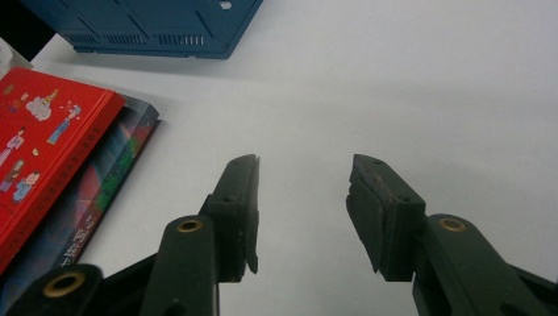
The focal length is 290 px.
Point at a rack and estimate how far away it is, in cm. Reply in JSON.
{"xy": [152, 25], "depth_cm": 24.8}
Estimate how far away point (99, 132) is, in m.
0.200
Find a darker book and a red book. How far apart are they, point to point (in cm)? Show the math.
Darker book: at (99, 198), depth ≈ 19.9 cm
Red book: at (45, 144), depth ≈ 20.0 cm
Difference across the image ≈ 5.5 cm
Depth difference = 20.0 − 19.9 = 0.1 cm
Total distance = √(difference across the image² + depth difference²) = √(5.5² + 0.1²) = 5.5 cm
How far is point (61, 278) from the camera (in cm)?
5.5
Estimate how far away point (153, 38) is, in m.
0.264
